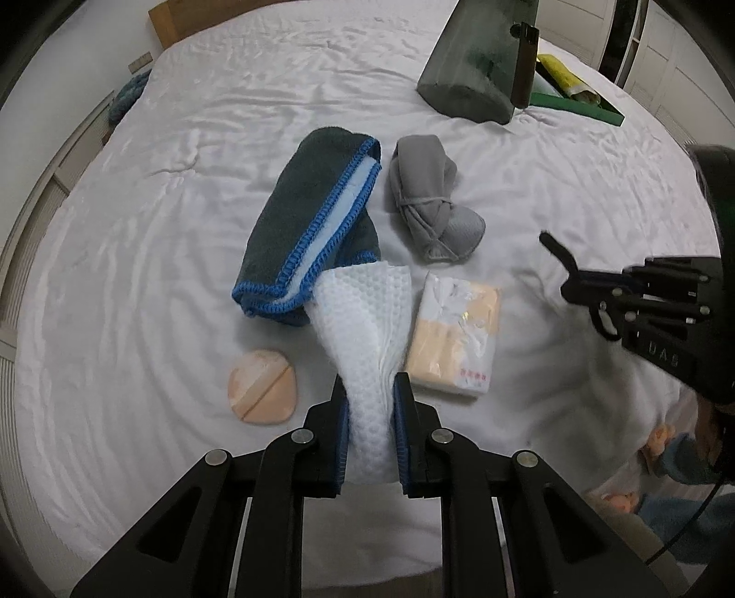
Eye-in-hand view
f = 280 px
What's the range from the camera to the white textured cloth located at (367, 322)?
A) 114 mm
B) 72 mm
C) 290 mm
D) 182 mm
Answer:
A)
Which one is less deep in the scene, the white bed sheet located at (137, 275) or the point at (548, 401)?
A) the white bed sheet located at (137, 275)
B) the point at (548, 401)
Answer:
B)
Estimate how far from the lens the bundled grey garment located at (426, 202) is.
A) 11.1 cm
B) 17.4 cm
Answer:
B)
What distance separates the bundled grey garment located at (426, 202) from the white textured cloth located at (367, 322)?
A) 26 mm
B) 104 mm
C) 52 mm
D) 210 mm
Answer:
B)
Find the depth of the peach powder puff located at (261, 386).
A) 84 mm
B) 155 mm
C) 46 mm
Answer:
B)
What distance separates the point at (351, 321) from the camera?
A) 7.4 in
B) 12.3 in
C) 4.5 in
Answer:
C)
